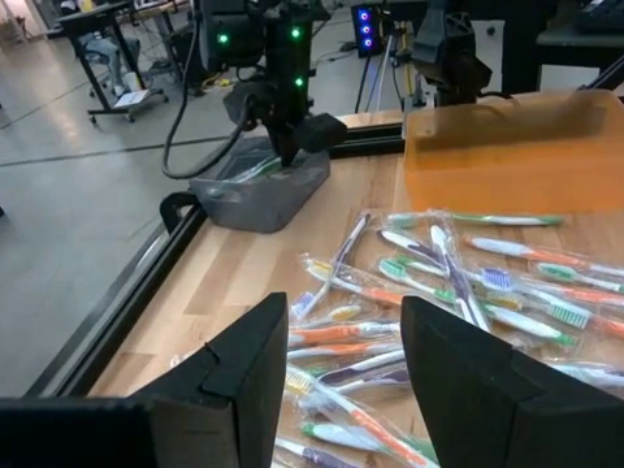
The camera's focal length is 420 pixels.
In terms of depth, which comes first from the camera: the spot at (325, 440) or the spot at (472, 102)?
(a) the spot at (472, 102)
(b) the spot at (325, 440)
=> (b)
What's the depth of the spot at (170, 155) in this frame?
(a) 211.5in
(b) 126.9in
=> (b)
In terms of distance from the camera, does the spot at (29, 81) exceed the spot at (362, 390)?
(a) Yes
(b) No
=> (a)
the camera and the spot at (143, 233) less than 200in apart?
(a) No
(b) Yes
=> (b)
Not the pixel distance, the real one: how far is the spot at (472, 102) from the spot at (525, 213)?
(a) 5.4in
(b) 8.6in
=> (b)
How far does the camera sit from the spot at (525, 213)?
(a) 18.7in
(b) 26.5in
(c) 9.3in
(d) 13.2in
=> (a)
